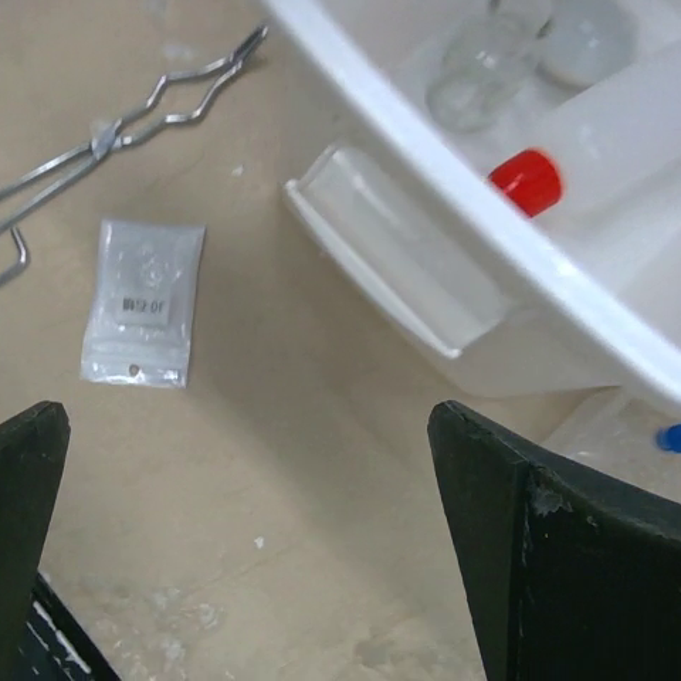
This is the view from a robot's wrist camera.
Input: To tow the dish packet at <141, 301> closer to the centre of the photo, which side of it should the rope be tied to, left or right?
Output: Right.
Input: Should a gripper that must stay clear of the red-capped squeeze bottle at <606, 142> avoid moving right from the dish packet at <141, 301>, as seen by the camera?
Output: Yes.
